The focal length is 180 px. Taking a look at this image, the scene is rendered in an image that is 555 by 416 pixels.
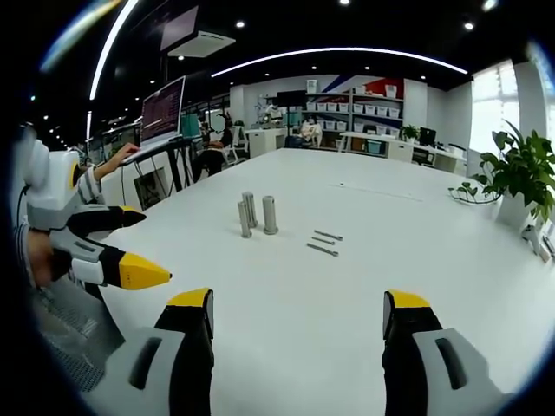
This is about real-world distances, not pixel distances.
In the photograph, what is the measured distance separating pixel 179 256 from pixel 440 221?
0.552 meters

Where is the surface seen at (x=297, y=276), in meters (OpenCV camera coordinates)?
(0.011, 0.085, 0.230)

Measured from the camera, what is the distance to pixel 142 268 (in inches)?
4.13

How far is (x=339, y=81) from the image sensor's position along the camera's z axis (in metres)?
4.304

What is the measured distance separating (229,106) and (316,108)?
303.1 centimetres

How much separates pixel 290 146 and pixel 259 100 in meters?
2.904

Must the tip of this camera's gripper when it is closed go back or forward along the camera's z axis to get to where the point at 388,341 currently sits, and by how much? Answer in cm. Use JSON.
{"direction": "back", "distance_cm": 3.6}

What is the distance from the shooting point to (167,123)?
0.532 meters

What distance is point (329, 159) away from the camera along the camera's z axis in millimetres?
860

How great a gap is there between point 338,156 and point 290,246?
0.786 meters

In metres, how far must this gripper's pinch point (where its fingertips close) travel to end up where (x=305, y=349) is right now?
0.074

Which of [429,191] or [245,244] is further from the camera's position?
[429,191]

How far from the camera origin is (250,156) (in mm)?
3580

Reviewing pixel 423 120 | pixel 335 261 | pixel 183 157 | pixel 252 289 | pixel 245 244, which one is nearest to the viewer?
pixel 252 289

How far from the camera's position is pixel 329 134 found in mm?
4881

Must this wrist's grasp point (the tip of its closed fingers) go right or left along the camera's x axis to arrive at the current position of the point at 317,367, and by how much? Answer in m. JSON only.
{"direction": "right", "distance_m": 0.023}

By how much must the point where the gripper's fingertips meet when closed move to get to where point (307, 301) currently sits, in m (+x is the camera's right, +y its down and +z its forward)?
(0.018, 0.042, 0.070)

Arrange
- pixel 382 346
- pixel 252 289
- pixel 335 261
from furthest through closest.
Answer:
pixel 335 261, pixel 252 289, pixel 382 346

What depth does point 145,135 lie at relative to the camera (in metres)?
0.594

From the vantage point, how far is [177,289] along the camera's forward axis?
0.659 ft

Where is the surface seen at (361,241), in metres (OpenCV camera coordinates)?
(0.122, 0.049, 0.290)

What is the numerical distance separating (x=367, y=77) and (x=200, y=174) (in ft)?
16.820

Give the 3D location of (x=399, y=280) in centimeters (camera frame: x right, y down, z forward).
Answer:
(15.2, 9.4, 20.7)

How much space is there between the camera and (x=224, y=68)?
3.655 meters

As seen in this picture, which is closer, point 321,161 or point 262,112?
point 321,161

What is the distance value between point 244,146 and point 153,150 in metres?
3.340

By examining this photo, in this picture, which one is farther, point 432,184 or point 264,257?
point 432,184
